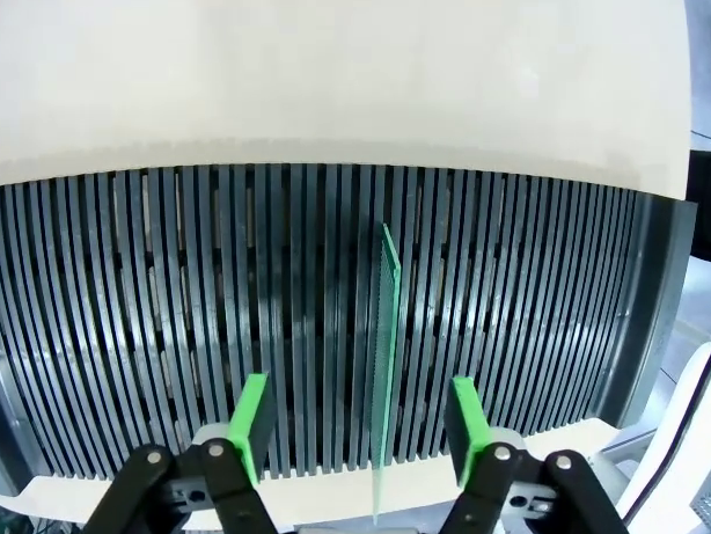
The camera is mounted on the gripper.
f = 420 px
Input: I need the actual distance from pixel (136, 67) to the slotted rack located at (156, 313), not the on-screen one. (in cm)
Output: My estimate is 12.2 centimeters.
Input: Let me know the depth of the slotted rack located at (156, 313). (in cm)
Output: Close to 18.3 centimeters.
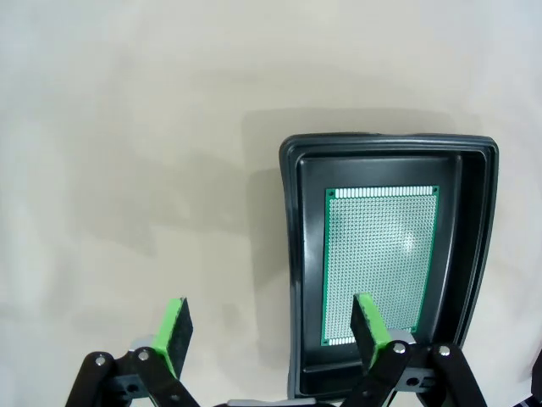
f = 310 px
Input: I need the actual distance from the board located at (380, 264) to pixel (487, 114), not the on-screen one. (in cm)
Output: My estimate is 13.7 centimeters.
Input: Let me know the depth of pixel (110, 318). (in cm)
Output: Close to 20.5 centimeters.
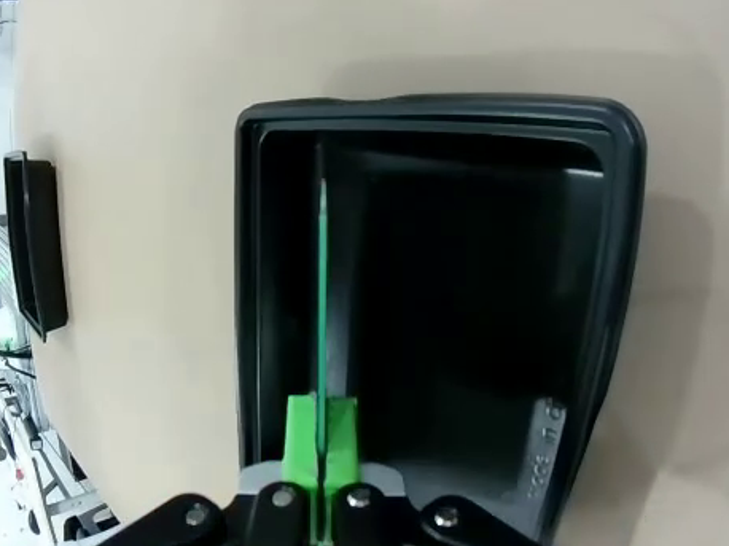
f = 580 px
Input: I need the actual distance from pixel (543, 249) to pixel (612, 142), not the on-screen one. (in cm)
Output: My estimate is 4.9 centimeters.
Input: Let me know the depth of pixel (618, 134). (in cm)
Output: Close to 10.4 centimeters.
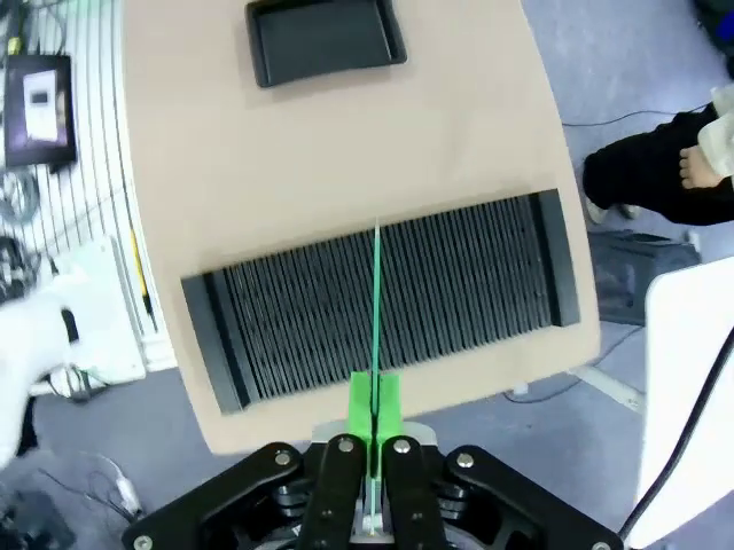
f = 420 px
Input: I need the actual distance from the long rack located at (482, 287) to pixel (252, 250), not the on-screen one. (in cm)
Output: My estimate is 29.6 centimeters.
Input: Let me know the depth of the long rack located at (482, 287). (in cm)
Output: Close to 50.9 centimeters.
